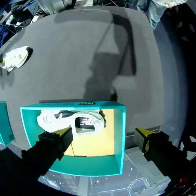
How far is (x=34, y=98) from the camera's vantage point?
0.36 meters

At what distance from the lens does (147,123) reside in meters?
0.37

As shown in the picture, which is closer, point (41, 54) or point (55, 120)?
point (55, 120)

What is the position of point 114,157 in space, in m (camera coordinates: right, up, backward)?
(0.075, -0.302, -0.354)

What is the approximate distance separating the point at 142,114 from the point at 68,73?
0.39 m

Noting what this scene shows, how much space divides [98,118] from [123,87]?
17.7 cm

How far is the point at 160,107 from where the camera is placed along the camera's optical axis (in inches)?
14.42

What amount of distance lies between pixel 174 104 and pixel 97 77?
46.8 centimetres

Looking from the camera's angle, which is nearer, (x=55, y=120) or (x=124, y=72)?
(x=55, y=120)

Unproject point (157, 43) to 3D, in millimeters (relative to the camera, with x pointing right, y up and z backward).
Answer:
(335, 323, -339)

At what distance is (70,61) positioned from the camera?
13.77 inches

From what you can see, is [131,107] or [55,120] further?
[131,107]

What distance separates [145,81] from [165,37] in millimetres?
393

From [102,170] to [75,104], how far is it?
307 millimetres

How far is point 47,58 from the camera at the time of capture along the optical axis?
347 millimetres

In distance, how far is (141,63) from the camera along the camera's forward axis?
1.147 feet

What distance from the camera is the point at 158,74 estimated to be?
13.93 inches

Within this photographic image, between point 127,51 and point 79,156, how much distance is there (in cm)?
57.5

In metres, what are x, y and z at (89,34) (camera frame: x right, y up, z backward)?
(-0.050, 0.306, -0.339)

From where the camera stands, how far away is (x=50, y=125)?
11.29 inches

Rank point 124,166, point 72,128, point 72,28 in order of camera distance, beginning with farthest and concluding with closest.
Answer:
point 124,166, point 72,28, point 72,128

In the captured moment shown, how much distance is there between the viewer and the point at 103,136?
371 millimetres

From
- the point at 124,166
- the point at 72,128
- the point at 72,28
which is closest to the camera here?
the point at 72,128
